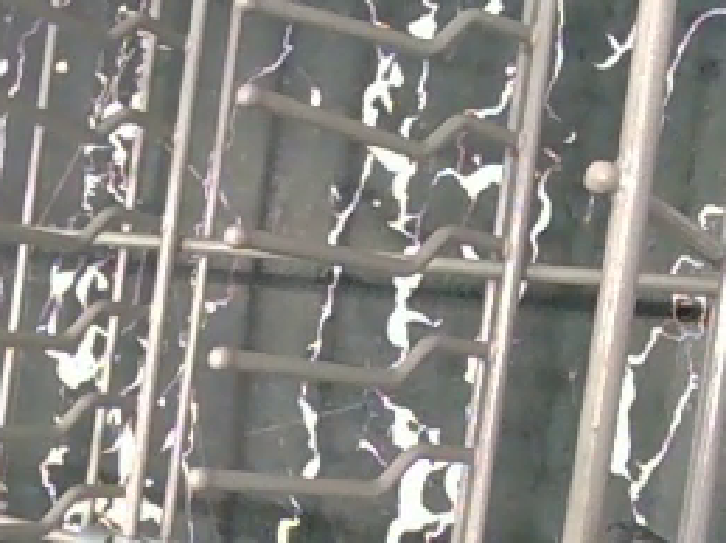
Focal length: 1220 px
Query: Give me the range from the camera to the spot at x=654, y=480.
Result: 12.3 inches
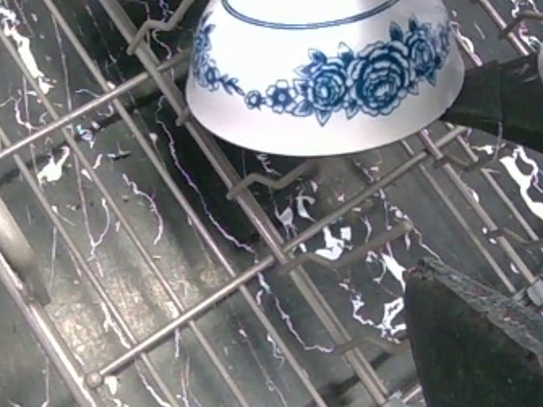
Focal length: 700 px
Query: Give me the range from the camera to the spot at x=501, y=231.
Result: 16.1 inches
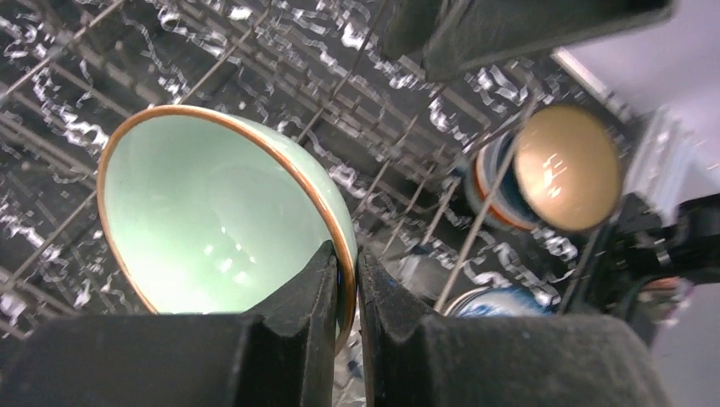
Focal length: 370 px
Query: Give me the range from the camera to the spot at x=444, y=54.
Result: 5.2 inches
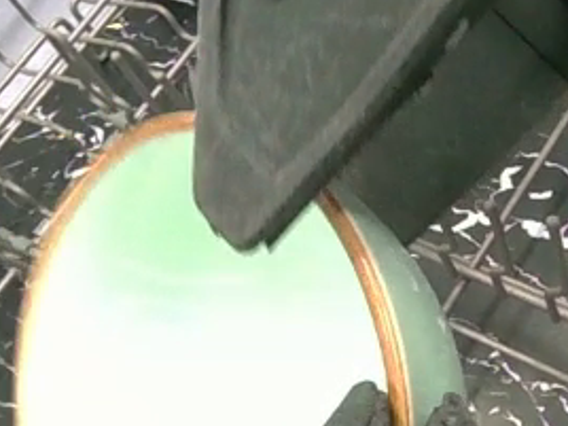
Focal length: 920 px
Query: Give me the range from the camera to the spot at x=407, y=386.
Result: 5.2 inches
